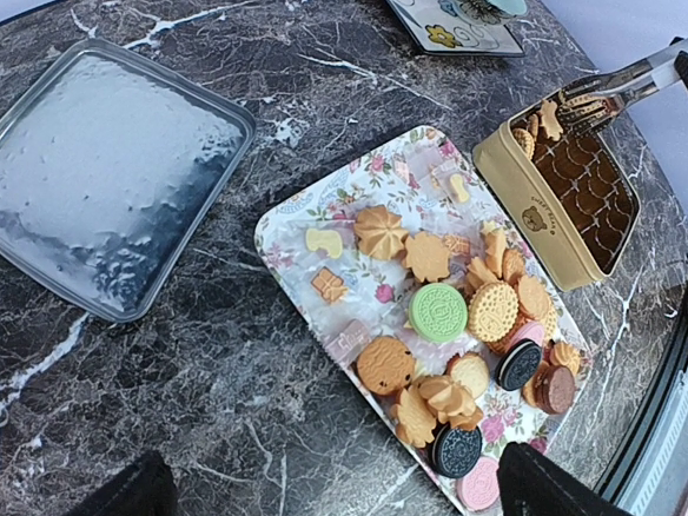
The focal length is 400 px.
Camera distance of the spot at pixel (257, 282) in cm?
approx. 27 centimetres
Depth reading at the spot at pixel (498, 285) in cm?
approx. 29 centimetres
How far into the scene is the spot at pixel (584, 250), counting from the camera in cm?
approx. 33 centimetres
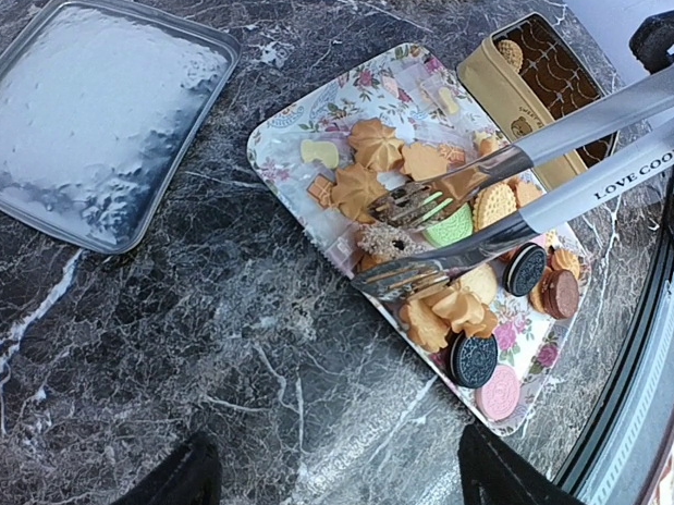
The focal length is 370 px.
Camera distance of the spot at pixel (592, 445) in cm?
approx. 30 centimetres
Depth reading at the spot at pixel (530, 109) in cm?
approx. 30 centimetres
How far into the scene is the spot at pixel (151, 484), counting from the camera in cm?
approx. 6 centimetres
